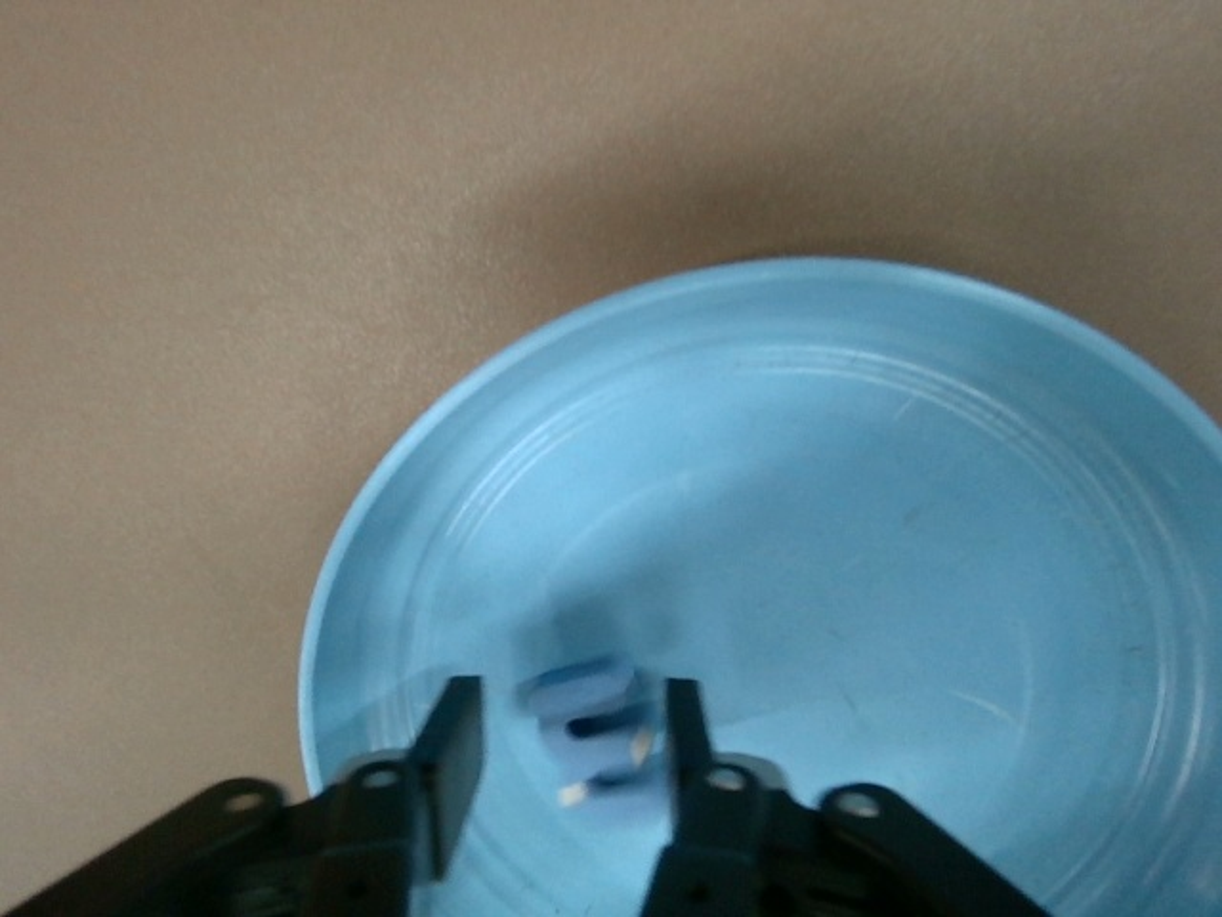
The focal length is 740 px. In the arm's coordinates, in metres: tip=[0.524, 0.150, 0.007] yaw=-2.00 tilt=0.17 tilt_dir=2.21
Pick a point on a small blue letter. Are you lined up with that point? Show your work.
Small blue letter: pixel (589, 726)
Spot straight below the gripper: (572, 738)
Error right in the picture: about 0.004 m
Error up in the picture: about 0.002 m
Picture right, in the arm's axes = (cos(yaw), sin(yaw)) = (cos(-2.00), sin(-2.00)) = (-0.416, -0.909)
Picture up, in the arm's axes = (-sin(yaw), cos(yaw)) = (0.909, -0.416)
Move = error right * picture right + error up * picture up = 0.004 * (-0.416, -0.909) + 0.002 * (0.909, -0.416) = (0.000, -0.004) m
Goal = tip + move = (0.524, 0.150) + (0.000, -0.004) = (0.524, 0.146) m
Length of the move = sqrt(0.000^2 + (-0.004)^2) = 0.004 m
Lined up (within 0.02 m)? 0.004 < 0.02, so yes
